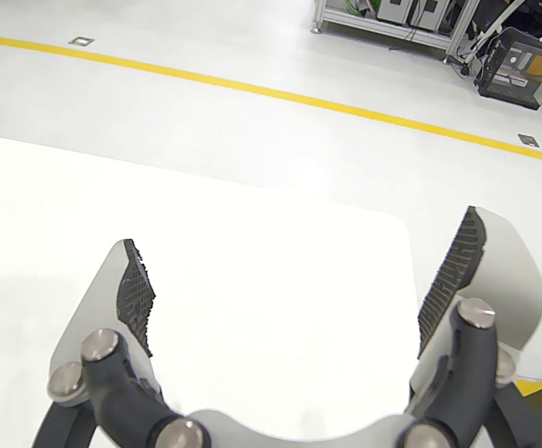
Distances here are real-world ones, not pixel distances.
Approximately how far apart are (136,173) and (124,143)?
126.3cm

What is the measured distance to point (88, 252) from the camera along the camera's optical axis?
36.8 centimetres

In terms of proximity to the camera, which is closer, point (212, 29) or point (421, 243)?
point (421, 243)

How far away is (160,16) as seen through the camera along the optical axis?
101.65 inches

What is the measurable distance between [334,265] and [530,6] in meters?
3.002

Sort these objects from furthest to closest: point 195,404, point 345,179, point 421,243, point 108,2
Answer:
point 108,2, point 345,179, point 421,243, point 195,404

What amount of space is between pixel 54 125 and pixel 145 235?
1.599 metres

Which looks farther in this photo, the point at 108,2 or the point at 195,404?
the point at 108,2

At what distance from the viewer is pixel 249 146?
5.270ft

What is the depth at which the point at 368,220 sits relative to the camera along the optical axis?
42.4 cm

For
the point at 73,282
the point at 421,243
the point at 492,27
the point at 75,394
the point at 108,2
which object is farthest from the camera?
the point at 108,2

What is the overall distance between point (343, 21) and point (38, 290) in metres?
2.879

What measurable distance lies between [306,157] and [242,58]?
1074mm

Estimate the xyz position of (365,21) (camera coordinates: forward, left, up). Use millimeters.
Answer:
(2500, -717, 1582)

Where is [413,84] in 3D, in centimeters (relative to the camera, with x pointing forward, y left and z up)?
(222.3, -98.3, 98.0)

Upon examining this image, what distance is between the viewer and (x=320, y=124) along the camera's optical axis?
1.775 meters

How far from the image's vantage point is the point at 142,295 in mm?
113

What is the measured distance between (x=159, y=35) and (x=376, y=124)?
5.389 ft

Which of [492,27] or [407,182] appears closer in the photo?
[407,182]

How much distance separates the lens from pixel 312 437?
0.261 metres

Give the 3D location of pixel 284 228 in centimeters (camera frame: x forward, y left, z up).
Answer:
(40.7, -1.2, -0.8)

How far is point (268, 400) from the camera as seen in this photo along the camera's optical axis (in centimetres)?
27.9

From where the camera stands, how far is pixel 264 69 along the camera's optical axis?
6.983 ft
